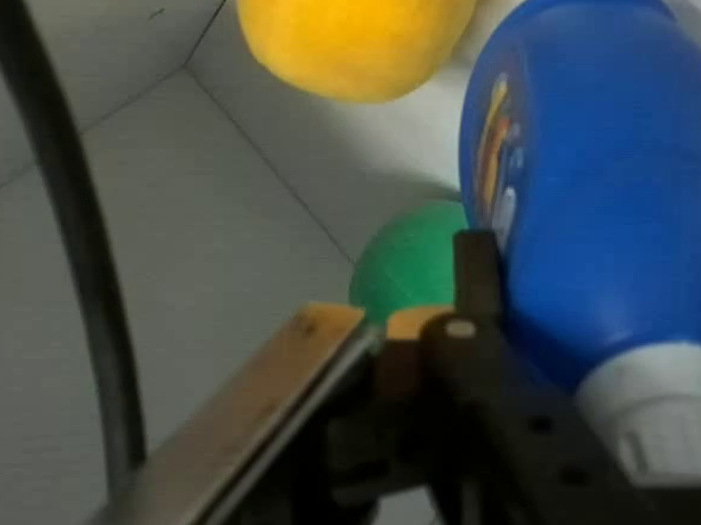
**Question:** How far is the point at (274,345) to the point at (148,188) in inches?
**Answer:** 11.3 in

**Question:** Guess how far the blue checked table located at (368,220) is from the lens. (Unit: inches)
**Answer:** no blue checked table in this image

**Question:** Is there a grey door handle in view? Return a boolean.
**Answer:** false

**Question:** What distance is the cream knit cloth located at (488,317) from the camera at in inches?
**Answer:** not in frame

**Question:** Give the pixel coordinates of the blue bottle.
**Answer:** (616,161)

